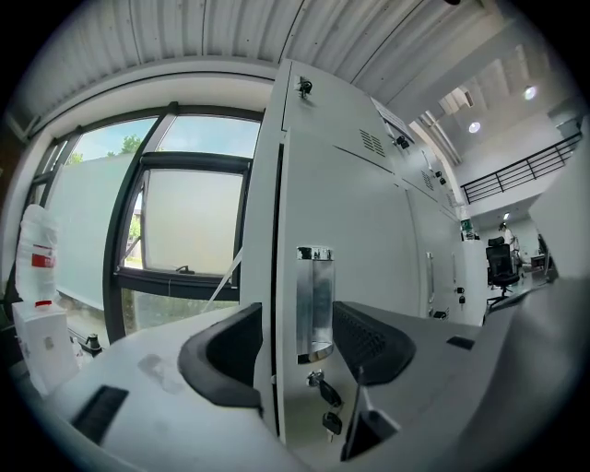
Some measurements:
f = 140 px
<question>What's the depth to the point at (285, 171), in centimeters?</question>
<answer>About 15.3 cm.</answer>
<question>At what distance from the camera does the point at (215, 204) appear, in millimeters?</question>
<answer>About 876 mm.</answer>
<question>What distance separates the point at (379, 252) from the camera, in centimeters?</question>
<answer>About 15.4 cm.</answer>
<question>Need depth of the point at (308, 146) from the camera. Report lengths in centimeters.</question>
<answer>About 17.4 cm.</answer>
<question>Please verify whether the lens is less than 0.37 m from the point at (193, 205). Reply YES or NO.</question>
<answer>NO.</answer>
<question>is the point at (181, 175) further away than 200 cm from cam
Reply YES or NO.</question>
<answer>NO.</answer>
